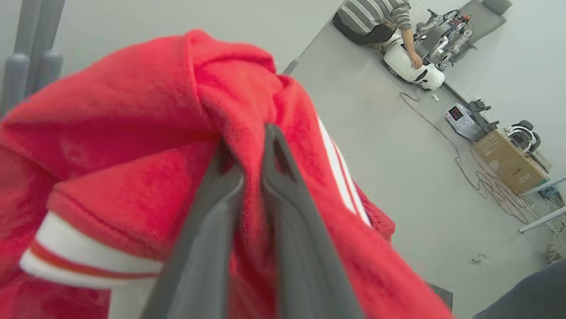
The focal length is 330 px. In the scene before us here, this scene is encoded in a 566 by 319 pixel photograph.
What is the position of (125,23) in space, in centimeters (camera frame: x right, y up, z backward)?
(-32.0, 27.5, -60.1)

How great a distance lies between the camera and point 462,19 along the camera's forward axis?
2790 mm

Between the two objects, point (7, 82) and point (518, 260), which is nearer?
point (7, 82)

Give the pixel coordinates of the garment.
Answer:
(134, 154)

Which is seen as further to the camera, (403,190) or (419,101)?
(419,101)

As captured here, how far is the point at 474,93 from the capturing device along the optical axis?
297.8cm

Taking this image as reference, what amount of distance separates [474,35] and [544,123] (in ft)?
2.938

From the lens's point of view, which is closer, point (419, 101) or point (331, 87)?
point (331, 87)

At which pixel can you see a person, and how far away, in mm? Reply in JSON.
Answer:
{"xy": [375, 7], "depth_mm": 2374}

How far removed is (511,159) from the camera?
243.6 centimetres

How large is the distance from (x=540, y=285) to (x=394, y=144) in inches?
46.08

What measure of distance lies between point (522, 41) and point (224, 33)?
2.919 meters

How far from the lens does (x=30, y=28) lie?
481mm

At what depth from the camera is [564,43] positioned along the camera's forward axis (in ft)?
8.561

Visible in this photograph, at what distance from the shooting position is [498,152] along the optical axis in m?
2.471

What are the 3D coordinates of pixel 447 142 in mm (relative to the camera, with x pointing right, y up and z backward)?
(1121, 128, -2379)

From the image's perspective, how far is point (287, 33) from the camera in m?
1.016

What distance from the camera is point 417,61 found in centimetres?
251.3

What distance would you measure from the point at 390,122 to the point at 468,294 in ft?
3.358
